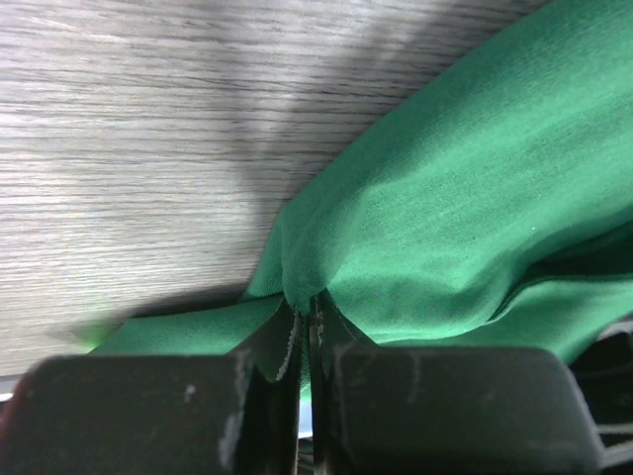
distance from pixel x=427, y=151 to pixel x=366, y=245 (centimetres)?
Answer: Estimated: 4.7 cm.
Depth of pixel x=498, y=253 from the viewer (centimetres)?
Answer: Roughly 15.8 cm from the viewpoint.
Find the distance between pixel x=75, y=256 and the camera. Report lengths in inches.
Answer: Roughly 4.7 in.
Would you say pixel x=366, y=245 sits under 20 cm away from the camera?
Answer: yes
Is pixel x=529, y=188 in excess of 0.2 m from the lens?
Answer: no
